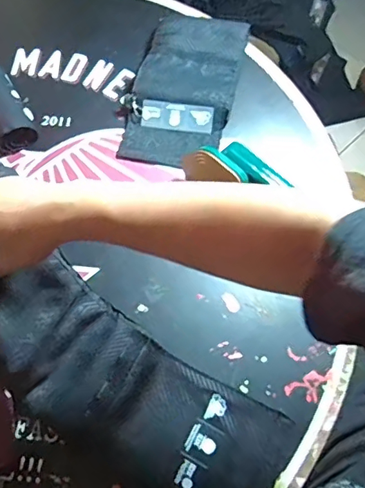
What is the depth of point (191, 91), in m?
0.715
